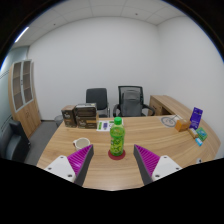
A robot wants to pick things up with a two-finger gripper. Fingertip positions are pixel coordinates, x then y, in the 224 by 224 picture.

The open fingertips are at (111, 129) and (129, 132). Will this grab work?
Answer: No

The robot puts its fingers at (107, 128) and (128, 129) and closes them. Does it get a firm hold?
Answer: No

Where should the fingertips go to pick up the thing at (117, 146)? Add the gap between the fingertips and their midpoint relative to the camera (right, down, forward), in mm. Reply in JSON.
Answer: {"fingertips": [[107, 124], [127, 125]], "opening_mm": 79, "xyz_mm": [21, 53, 343]}

